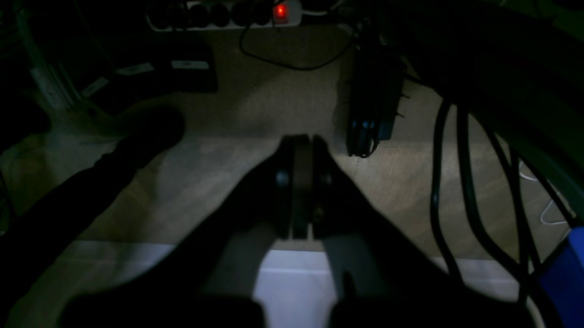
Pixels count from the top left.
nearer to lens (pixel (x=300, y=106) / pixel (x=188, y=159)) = pixel (x=300, y=106)
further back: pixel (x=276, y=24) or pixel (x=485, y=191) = pixel (x=485, y=191)
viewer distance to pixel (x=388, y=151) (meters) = 0.750
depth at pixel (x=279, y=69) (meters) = 0.604
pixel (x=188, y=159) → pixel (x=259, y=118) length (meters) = 0.287
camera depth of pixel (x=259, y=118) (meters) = 0.689
